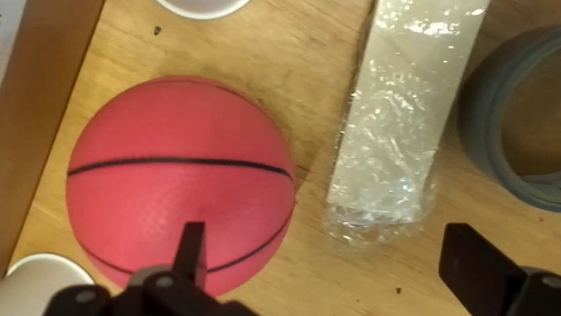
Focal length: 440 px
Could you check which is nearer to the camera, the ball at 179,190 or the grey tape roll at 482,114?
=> That would be the ball.
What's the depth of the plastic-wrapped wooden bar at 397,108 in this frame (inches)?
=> About 10.5 inches.
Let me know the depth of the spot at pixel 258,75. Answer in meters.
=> Depth: 0.282 meters.
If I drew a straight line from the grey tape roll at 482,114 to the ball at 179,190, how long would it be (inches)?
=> Just about 6.1 inches.
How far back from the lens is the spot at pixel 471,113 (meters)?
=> Estimated at 0.248 meters.
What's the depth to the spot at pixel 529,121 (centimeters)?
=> About 26.9 centimeters.
